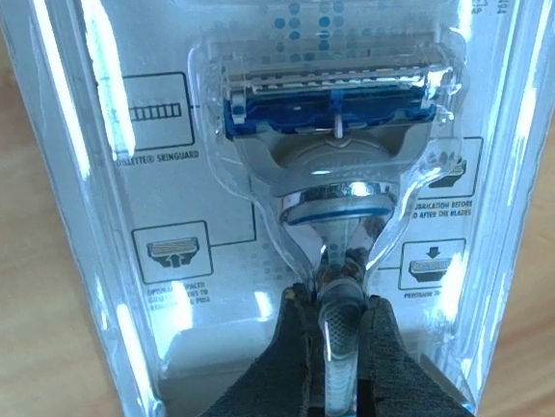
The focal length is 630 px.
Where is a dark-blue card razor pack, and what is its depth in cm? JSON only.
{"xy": [290, 108], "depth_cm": 11.7}
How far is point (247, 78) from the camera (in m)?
0.12
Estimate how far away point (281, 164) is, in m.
0.12
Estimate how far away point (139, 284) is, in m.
0.14
